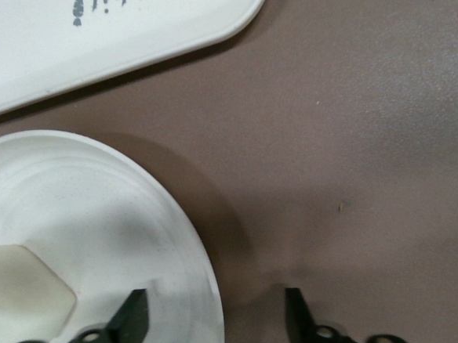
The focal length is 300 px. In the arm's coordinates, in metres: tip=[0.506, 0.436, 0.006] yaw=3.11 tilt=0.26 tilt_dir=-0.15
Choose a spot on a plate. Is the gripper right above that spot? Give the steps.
Plate: pixel (66, 197)
Where the gripper would land: (216, 299)
Gap right in the image ≈ -0.093 m
Gap up in the image ≈ 0.054 m
Image right, in the arm's axes = (cos(yaw), sin(yaw)) = (cos(3.11), sin(3.11)) = (-1.000, 0.032)
Image up, in the arm's axes = (-sin(yaw), cos(yaw)) = (-0.032, -1.000)
Move = gap right × image right + gap up × image up = -0.093 × (-1.000, 0.032) + 0.054 × (-0.032, -1.000) = (0.091, -0.057) m
Goal = tip + move = (0.506, 0.436) + (0.091, -0.057) = (0.597, 0.379) m
Length of the move = √(0.091² + (-0.057)²) = 0.107 m
Lined up (within 0.02 m)? 0.107 ≥ 0.02, so no
